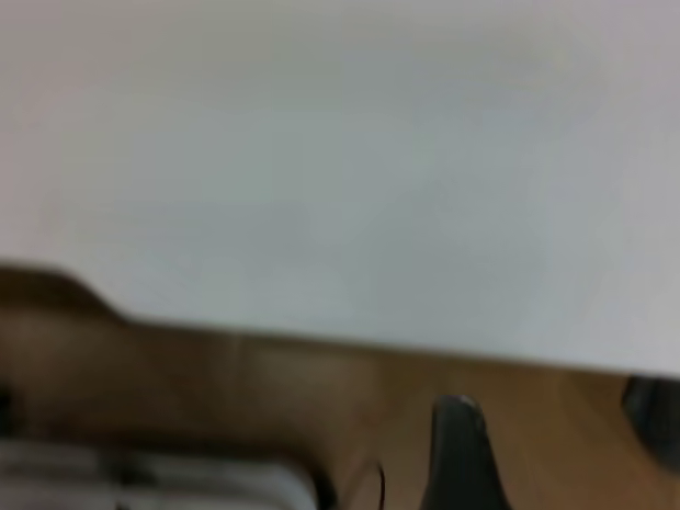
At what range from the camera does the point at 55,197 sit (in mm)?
412

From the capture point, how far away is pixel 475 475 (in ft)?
0.312

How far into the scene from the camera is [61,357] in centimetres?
46.3

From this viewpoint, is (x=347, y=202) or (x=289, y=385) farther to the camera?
(x=289, y=385)

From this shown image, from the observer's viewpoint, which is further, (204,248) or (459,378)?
(459,378)

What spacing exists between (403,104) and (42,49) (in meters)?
0.226

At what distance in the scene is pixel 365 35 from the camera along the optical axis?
1.391ft

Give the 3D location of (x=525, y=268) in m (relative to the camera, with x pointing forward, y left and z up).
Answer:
(0.419, -0.116, -0.008)

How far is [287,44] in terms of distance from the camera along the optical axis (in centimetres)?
42.2

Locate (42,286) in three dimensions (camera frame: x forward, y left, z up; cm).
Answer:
(46.3, 20.5, -2.2)

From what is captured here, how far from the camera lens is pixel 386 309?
414 mm

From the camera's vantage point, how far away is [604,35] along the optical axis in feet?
1.409

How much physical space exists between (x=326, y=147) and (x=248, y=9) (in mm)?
99

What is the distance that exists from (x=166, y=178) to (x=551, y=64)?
253 millimetres

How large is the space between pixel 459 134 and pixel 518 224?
0.223ft

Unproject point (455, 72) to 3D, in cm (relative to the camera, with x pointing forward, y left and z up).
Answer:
(42.5, -7.3, 11.5)

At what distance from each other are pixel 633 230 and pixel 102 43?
351mm

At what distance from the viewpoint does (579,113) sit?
0.426m

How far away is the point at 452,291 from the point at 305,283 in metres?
0.092

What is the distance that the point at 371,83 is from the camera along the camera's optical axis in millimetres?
423
